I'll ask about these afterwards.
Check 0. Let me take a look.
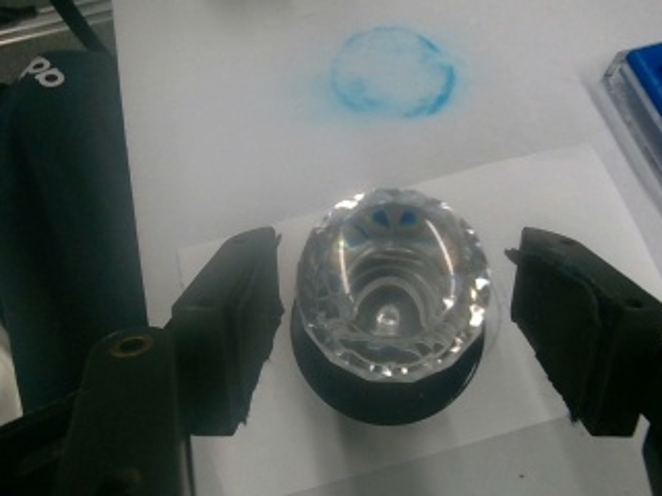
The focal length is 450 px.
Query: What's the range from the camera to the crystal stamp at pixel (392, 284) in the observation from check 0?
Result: 0.093 meters
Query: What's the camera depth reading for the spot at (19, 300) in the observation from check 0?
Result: 0.175 meters
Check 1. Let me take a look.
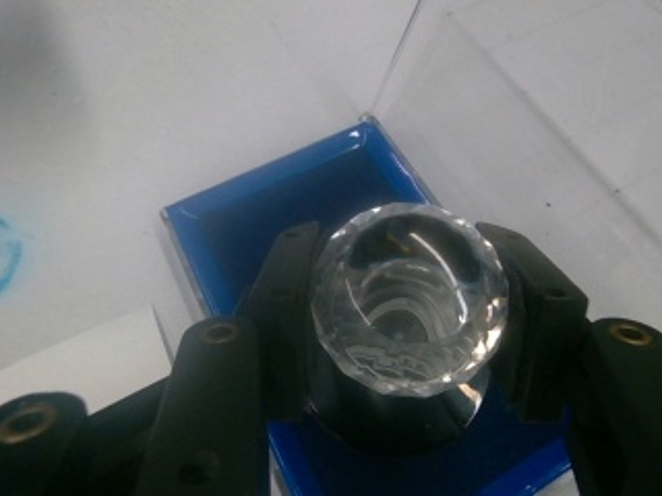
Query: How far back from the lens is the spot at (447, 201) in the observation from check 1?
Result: 0.175 meters
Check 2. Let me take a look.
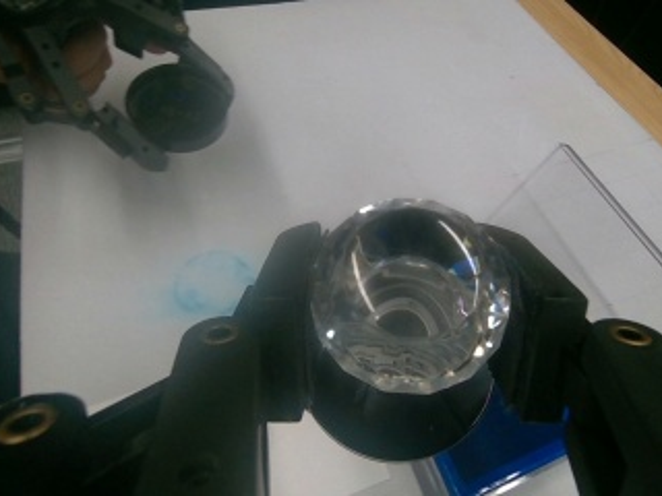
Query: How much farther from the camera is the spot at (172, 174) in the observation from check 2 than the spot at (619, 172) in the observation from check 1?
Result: 0.150 meters
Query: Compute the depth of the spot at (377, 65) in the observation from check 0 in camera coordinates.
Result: 0.179 meters
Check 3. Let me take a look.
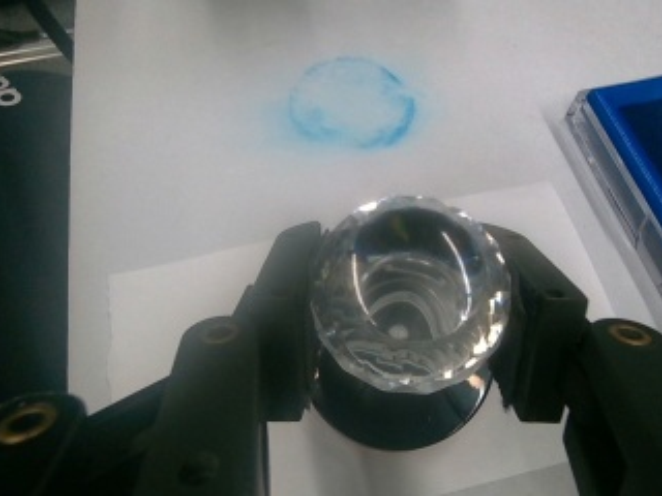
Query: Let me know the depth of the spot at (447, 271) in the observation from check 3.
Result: 0.085 meters
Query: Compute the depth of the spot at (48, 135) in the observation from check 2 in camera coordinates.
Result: 0.340 meters
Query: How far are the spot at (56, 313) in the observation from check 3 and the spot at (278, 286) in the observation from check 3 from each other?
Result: 0.116 meters
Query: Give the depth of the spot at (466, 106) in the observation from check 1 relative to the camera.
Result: 0.195 meters
